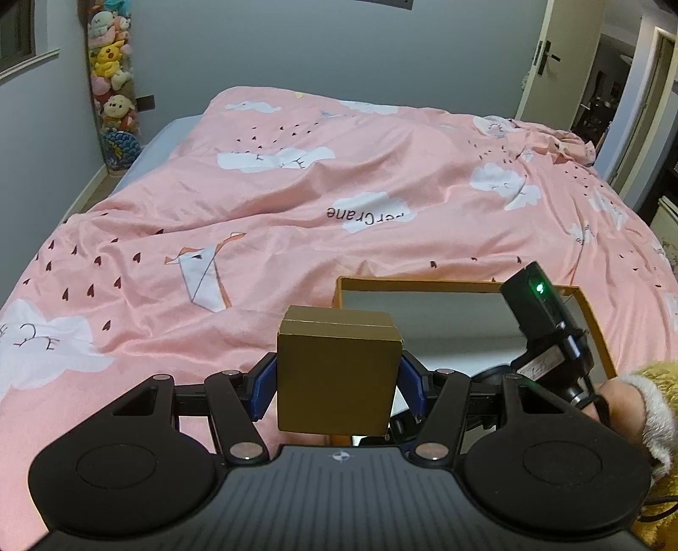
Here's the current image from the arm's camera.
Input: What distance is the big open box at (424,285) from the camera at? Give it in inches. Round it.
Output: 11 inches
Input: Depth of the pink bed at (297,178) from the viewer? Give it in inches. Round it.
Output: 19 inches
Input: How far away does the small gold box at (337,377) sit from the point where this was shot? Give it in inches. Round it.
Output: 5 inches
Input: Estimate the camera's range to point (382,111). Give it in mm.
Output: 927 millimeters
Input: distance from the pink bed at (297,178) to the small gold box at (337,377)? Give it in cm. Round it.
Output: 41 centimeters
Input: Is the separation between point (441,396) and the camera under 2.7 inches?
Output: no
